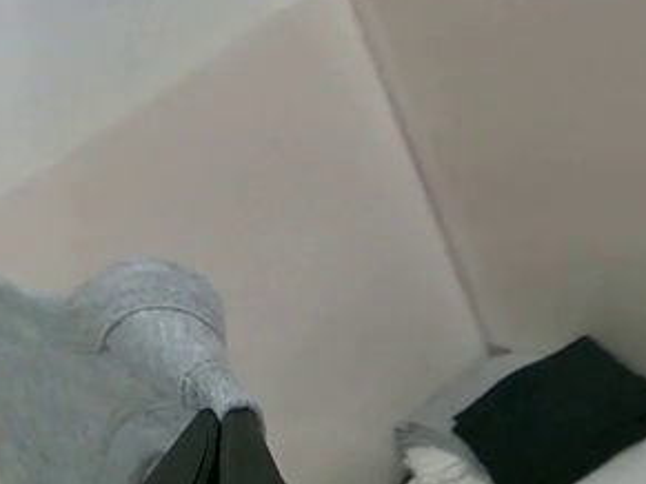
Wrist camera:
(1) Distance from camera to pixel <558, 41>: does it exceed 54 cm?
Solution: yes
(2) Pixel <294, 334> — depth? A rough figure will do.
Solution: 103 cm
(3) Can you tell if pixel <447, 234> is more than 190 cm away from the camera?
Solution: no
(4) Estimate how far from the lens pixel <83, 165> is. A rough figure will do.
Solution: 85 cm
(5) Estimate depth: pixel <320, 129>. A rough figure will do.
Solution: 104 cm
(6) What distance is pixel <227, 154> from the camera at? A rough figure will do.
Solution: 96 cm
